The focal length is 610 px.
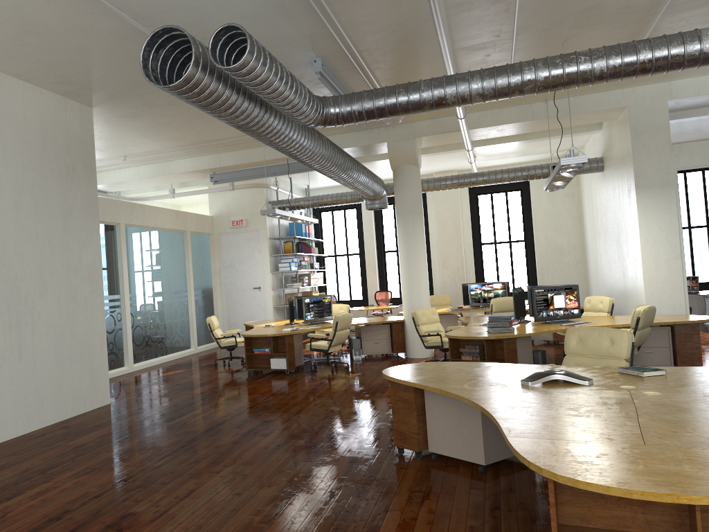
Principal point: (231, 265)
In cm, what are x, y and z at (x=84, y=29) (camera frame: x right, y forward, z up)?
(-155, 648, 249)

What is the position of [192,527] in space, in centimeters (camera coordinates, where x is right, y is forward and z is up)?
(-27, 424, -181)

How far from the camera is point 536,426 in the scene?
3.49 m

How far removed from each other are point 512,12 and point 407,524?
5.62 meters

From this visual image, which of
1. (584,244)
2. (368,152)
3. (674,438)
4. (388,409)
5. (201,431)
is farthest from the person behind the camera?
(584,244)

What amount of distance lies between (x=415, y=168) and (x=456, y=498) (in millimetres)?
8381

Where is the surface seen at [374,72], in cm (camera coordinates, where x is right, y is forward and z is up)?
(198, 849, 268)

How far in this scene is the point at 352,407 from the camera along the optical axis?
7.74 metres

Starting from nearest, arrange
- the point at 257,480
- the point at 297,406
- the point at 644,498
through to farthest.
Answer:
the point at 644,498 → the point at 257,480 → the point at 297,406

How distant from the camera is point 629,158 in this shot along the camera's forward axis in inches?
408

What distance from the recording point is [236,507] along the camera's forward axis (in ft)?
15.0

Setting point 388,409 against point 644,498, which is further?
point 388,409

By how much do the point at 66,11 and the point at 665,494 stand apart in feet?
19.6

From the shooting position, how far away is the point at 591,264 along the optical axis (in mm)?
15288

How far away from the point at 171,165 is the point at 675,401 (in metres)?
10.9

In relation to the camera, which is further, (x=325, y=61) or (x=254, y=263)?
(x=254, y=263)

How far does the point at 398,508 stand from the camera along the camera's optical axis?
4344mm

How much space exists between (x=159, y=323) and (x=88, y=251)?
5.13 m

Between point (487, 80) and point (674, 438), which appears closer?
point (674, 438)

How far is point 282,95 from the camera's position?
5798mm

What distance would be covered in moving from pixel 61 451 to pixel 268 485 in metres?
2.62

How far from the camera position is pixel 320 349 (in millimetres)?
10638

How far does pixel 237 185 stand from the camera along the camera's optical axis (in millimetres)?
15516
